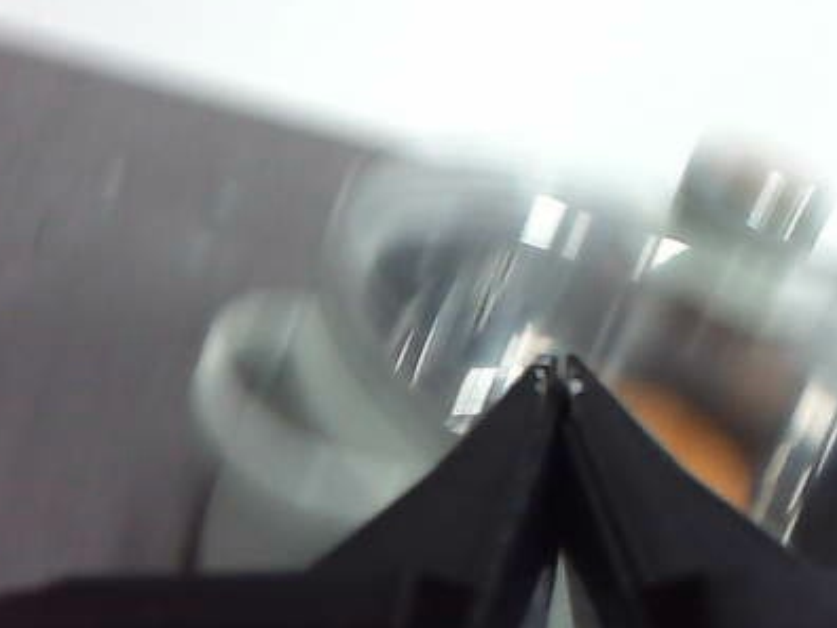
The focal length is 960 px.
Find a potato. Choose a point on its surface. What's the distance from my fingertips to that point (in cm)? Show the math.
Where the fingertips would meet: pixel (556, 387), depth ≈ 13.3 cm
Potato: pixel (694, 442), depth ≈ 34.2 cm
Forward = object depth - fingertip depth = 34.2 - 13.3 = 20.9 cm
Right of the fingertips ≈ 4.9 cm
Down from the fingertips ≈ 6.2 cm
Straight-line distance = √(forward² + right² + down²) = √(20.9² + 4.9² + 6.2²) = 22.3 cm
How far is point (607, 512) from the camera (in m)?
0.088
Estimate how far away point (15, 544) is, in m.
0.307
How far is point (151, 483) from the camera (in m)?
0.352
